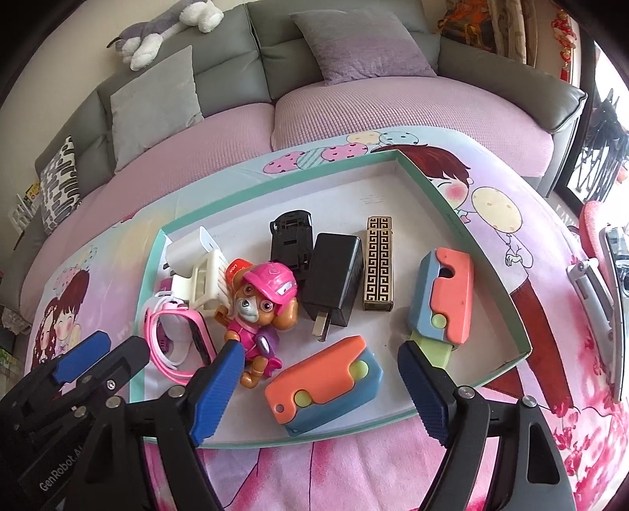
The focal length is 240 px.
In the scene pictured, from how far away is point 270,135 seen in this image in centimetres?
49.1

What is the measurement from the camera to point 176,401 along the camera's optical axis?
0.066m

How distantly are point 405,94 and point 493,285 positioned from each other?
529mm

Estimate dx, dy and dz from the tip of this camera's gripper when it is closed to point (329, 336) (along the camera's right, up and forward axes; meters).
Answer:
(0.006, -0.004, 0.035)

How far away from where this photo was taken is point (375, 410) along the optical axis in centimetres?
13.2

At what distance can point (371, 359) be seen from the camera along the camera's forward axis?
5.19 inches

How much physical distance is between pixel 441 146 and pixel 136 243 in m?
0.464

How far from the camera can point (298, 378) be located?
0.132 meters

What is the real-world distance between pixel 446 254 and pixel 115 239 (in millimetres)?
489

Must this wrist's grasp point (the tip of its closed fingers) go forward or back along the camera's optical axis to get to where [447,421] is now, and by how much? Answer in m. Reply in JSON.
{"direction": "back", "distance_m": 0.072}

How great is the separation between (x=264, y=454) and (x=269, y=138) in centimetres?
56.0

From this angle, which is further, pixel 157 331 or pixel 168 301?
pixel 157 331

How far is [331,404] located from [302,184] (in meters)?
0.208

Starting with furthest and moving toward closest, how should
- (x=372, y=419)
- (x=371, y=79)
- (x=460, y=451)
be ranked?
(x=371, y=79)
(x=372, y=419)
(x=460, y=451)

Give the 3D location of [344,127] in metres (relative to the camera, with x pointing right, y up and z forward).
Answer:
(0.046, 0.273, 0.378)

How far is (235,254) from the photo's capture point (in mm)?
225

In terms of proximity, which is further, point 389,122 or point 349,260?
point 389,122

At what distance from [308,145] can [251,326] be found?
298 millimetres

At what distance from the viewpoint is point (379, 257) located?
0.173 m

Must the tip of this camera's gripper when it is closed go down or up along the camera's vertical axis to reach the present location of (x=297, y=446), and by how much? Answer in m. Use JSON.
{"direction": "down", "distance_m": 0.074}

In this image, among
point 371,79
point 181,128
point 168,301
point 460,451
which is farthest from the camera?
point 181,128

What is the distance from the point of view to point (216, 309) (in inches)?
6.11

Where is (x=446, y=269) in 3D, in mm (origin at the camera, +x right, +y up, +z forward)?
(89, 6, 154)

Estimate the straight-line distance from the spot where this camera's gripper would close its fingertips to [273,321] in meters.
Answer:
0.033

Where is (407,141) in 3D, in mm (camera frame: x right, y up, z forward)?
(123, 190, 282)

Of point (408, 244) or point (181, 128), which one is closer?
point (408, 244)

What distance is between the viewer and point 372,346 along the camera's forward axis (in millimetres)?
154
